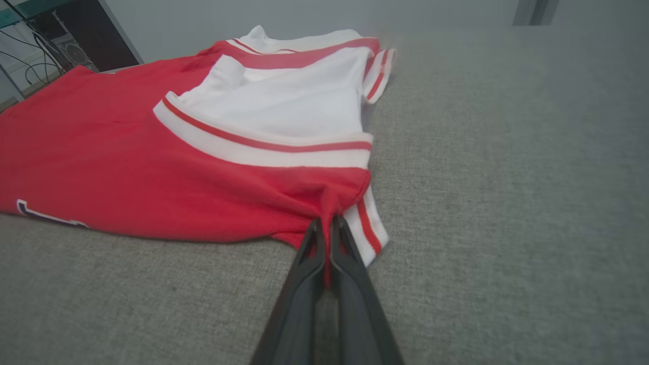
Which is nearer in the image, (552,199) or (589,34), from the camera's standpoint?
(552,199)

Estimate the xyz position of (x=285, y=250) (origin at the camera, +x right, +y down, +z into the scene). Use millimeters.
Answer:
(-16, 20, 104)

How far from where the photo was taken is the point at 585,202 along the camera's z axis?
0.093 metres

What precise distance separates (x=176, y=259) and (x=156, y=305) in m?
0.020

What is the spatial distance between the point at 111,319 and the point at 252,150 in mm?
96

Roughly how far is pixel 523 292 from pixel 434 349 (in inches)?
1.39

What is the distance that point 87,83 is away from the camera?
0.907 feet

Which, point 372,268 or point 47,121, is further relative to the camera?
point 47,121

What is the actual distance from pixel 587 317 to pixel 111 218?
0.673 feet

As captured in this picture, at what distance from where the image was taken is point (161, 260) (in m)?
0.112

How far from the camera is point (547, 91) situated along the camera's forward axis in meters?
0.138

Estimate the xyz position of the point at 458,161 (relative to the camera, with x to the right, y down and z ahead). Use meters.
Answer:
(0.063, -0.019, 0.116)

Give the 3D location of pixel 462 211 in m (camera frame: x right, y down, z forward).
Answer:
(0.056, 0.003, 0.100)

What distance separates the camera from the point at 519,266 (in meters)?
0.084

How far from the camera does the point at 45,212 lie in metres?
0.146

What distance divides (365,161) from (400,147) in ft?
0.089

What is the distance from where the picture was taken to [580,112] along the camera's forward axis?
12.2 cm

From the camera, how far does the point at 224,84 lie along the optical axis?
18.3cm

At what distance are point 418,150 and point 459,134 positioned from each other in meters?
0.024

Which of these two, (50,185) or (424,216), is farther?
(50,185)

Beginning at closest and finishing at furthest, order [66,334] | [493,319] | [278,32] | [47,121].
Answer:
1. [493,319]
2. [66,334]
3. [47,121]
4. [278,32]

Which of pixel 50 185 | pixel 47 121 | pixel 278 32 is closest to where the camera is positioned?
pixel 50 185

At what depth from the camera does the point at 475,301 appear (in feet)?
0.265
